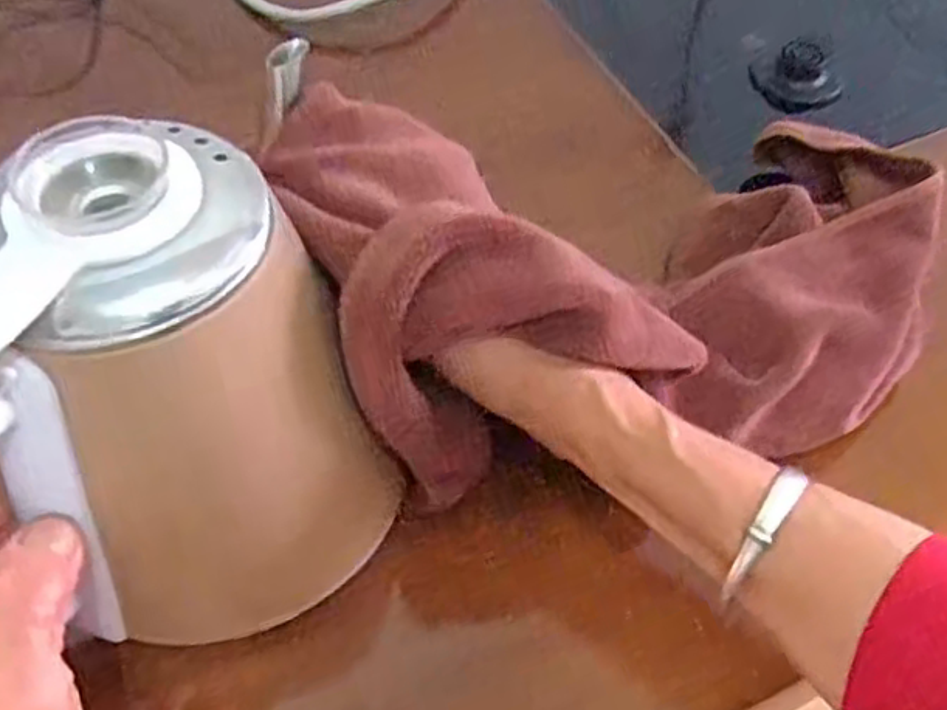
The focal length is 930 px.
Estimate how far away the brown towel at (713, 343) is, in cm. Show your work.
Edge pixels: (261, 162), (943, 214)
Real size ≈ 27.9 cm
Size in pixels = sqrt((943 - 261)^2 + (214 - 162)^2) = 684 px
Distance from the camera = focal length * real size / size in pixels = 930 * 27.9 / 684 = 37.9 cm
